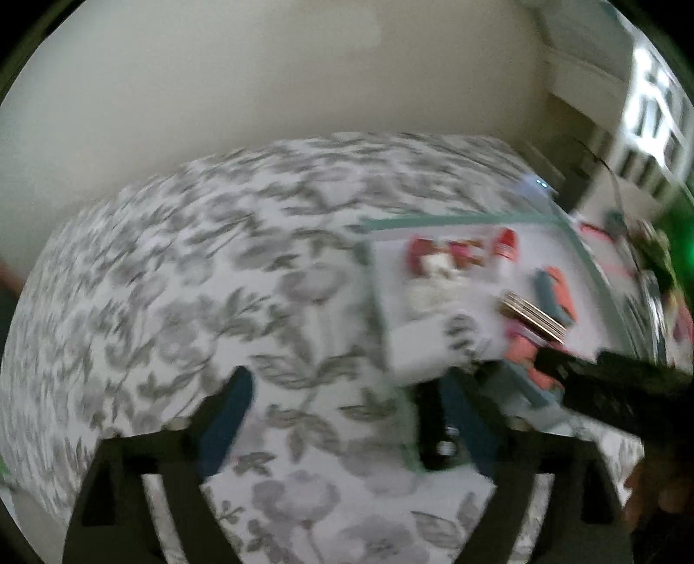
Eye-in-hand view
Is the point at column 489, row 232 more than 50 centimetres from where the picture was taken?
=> No
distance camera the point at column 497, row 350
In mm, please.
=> Somewhere near 214 millimetres.
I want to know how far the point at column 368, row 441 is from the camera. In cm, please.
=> About 18.5 centimetres.
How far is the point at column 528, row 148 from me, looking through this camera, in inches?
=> About 18.3 inches.
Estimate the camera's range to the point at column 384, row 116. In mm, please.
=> Somewhere near 447 millimetres.
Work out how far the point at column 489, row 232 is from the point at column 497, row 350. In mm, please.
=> The distance is about 153 millimetres.
